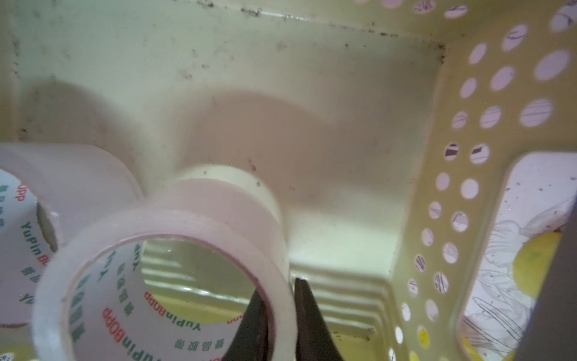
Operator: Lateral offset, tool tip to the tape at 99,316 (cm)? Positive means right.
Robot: -7.8
